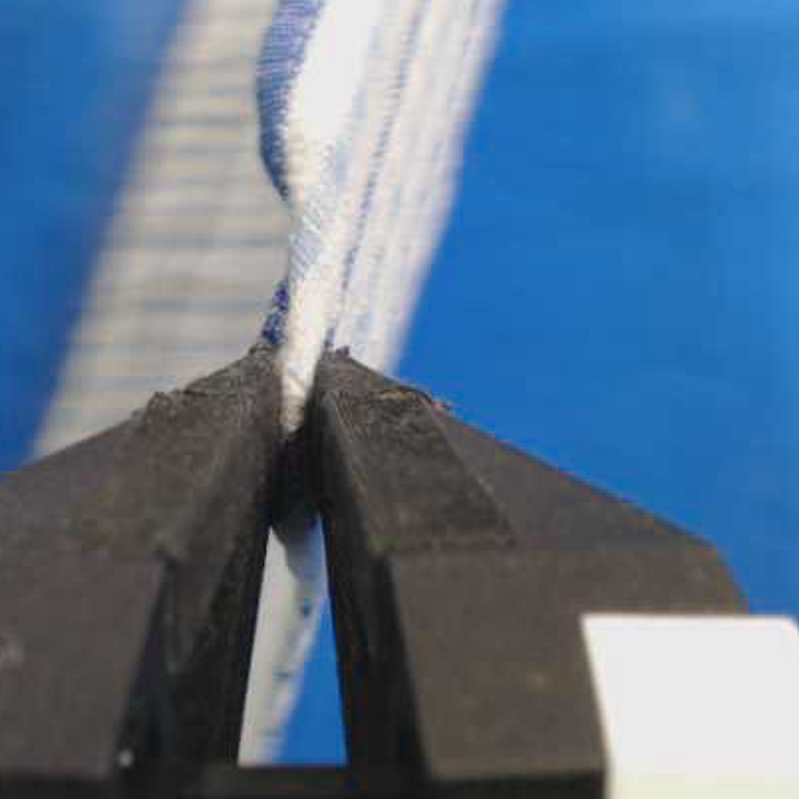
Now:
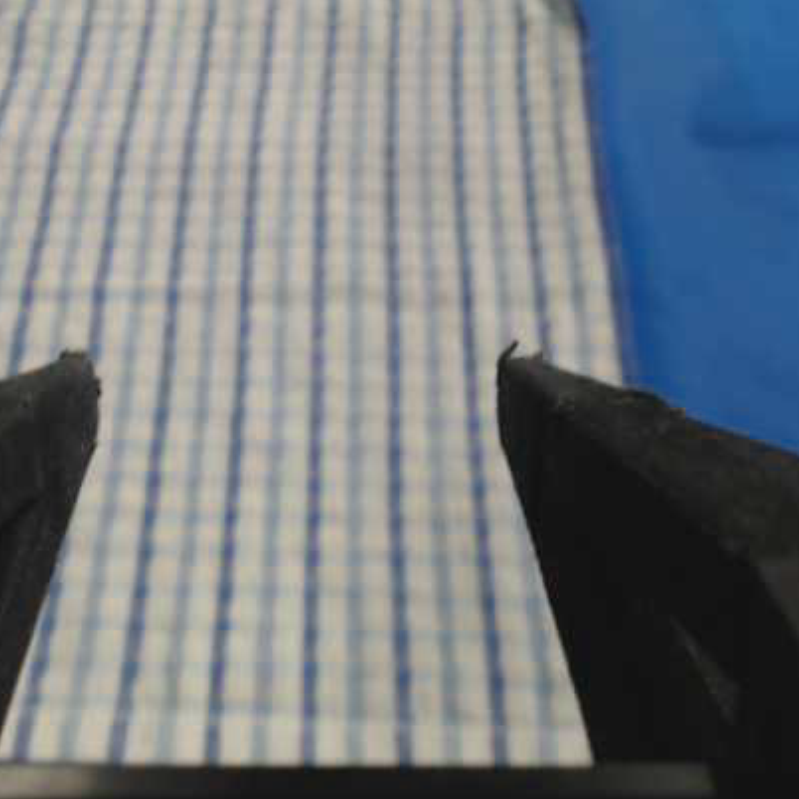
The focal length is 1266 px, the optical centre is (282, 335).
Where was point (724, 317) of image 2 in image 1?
out of view
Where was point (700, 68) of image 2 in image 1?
out of view
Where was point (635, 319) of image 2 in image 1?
out of view
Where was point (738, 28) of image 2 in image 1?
out of view
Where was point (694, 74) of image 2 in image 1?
out of view
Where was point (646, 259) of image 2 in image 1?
out of view
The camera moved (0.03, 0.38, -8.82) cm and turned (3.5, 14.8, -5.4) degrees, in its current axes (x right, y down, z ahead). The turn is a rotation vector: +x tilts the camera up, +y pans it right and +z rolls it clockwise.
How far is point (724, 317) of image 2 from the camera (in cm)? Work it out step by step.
Match in image 1: out of view, so can't triangulate
Depth ≈ 41.9 cm
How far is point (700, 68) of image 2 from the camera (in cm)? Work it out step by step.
Match in image 1: out of view, so can't triangulate
Depth ≈ 49.8 cm
